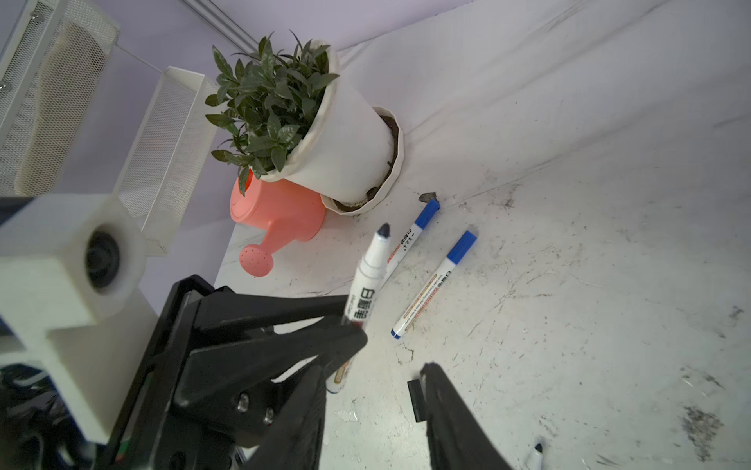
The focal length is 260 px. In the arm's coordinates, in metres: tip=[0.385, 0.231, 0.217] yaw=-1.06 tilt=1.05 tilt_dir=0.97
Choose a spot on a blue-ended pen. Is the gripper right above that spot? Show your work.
Blue-ended pen: pixel (410, 237)
Where the gripper would land: (504, 367)
Offset right in the picture ≈ -0.076 m
Offset up in the picture ≈ 0.128 m
Picture right, in the arm's axes = (cos(yaw), sin(yaw)) = (cos(-1.06), sin(-1.06)) = (0.489, -0.872)
Picture up, in the arm's axes = (-sin(yaw), cos(yaw)) = (0.872, 0.489)
Move = offset right · picture right + offset up · picture up = -0.076 · (0.489, -0.872) + 0.128 · (0.872, 0.489) = (0.074, 0.129) m
Target = tip + move = (0.385, 0.231) + (0.074, 0.129) = (0.459, 0.360) m
Length of the move = √(0.074² + 0.129²) = 0.149 m
Lined up (within 0.02 m)? 0.149 ≥ 0.02, so no
